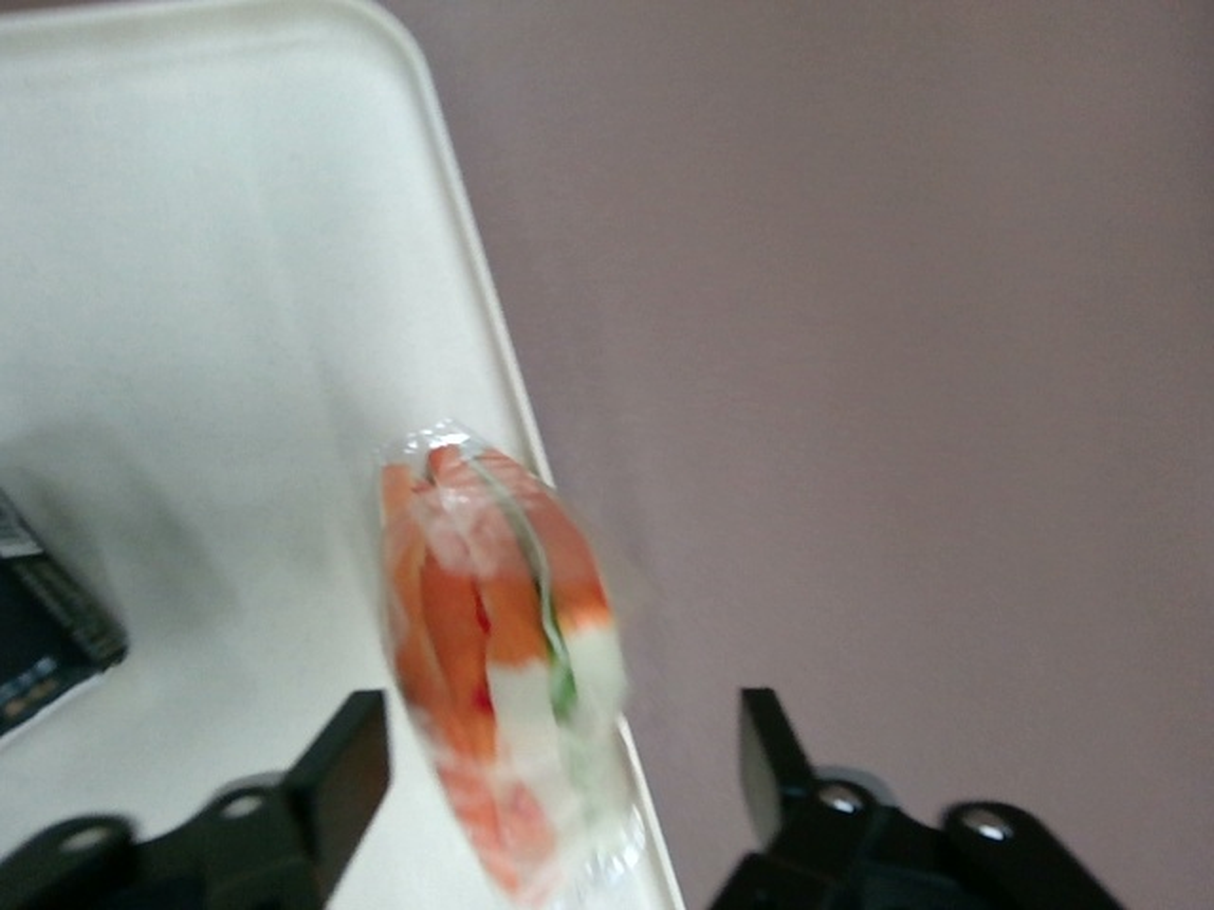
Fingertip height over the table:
10.1 centimeters.
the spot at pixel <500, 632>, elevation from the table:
9.5 centimeters.
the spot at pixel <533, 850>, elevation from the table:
7.1 centimeters.
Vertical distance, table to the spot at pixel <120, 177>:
0.0 centimeters.
